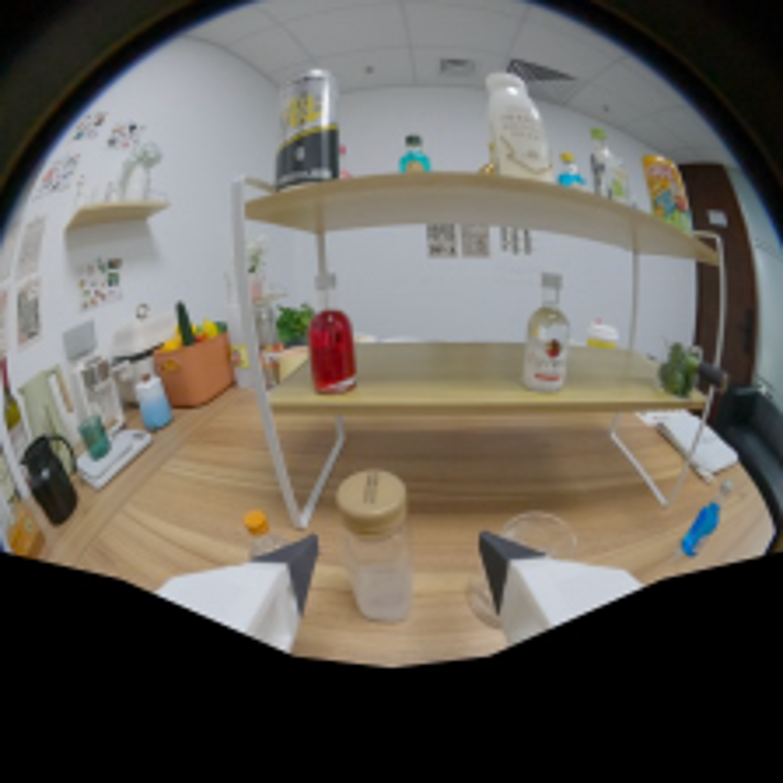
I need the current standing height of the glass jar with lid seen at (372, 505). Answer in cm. 14.5 centimetres
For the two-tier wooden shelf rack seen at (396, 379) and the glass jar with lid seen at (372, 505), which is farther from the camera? the two-tier wooden shelf rack
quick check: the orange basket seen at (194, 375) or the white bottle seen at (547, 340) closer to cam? the white bottle
